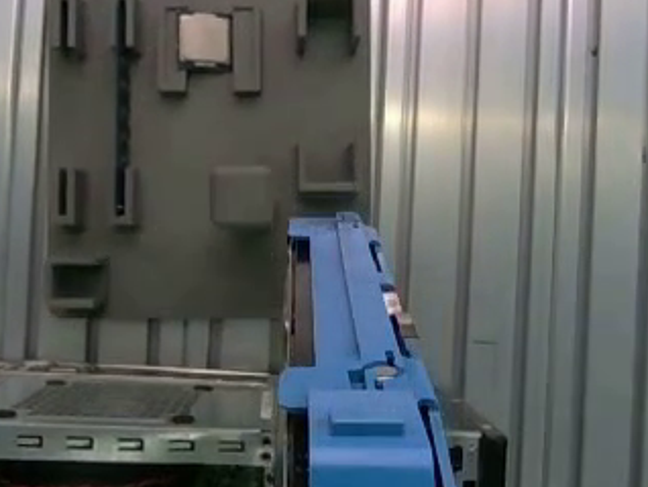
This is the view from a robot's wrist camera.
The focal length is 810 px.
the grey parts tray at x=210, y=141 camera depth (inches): 20.4
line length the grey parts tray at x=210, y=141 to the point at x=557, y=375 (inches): 10.8
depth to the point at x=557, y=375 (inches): 21.1
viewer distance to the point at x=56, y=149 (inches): 20.4
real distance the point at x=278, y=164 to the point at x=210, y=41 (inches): 3.5
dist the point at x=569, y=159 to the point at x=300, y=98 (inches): 7.2
